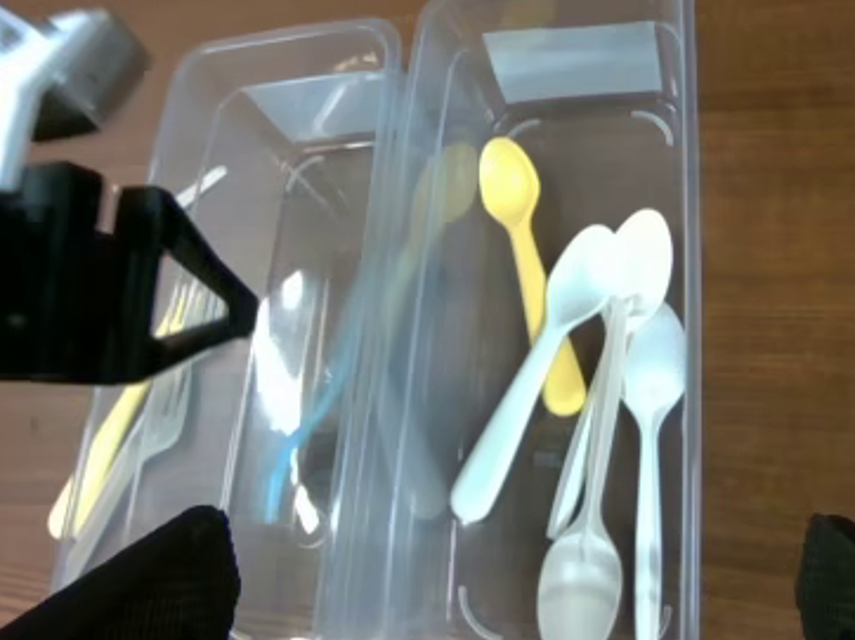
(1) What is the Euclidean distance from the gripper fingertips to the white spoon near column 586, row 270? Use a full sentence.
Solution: The gap from the gripper tips to the white spoon near column 586, row 270 is around 0.294 meters.
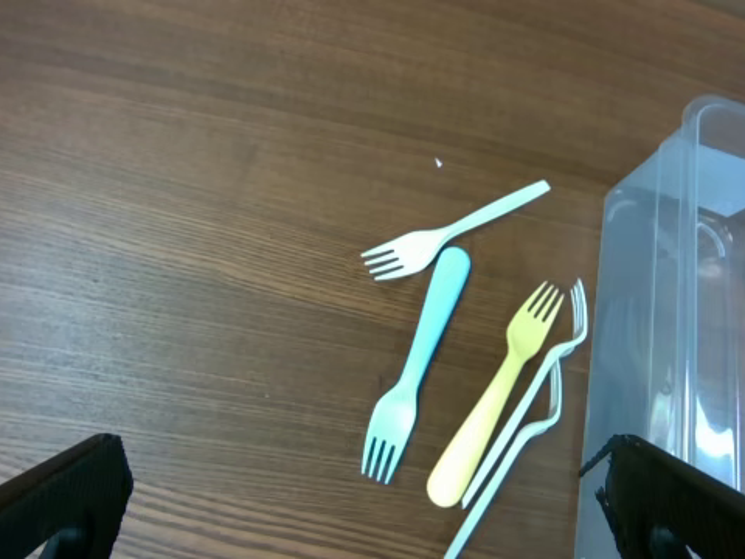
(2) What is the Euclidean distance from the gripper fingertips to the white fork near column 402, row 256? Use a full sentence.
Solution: The gap from the gripper tips to the white fork near column 402, row 256 is around 0.249 meters.
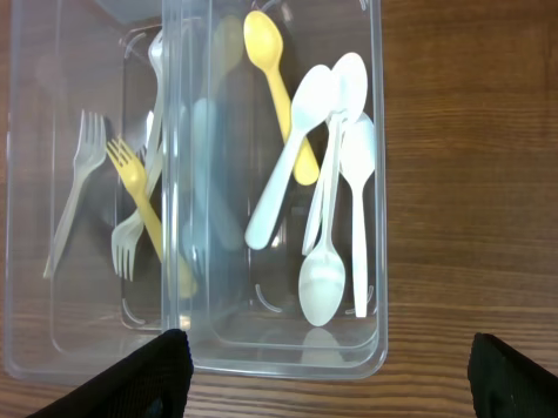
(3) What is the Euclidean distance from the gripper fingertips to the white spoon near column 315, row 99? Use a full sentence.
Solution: The gap from the gripper tips to the white spoon near column 315, row 99 is around 0.244 meters.
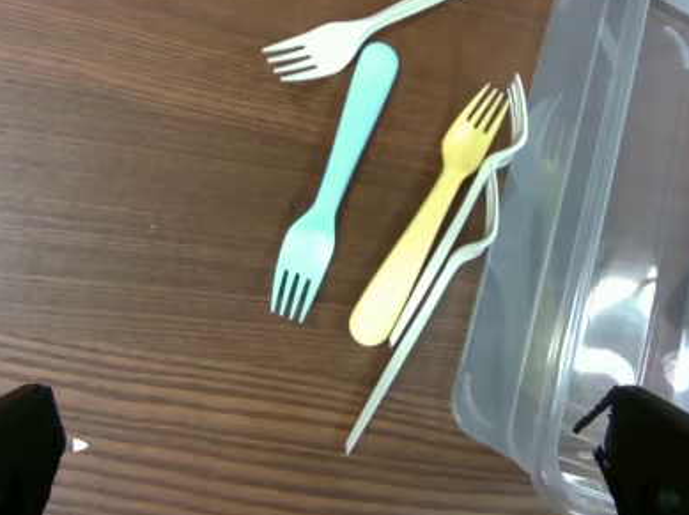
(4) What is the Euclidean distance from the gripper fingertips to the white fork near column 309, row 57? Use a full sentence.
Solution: The gap from the gripper tips to the white fork near column 309, row 57 is around 0.244 meters.
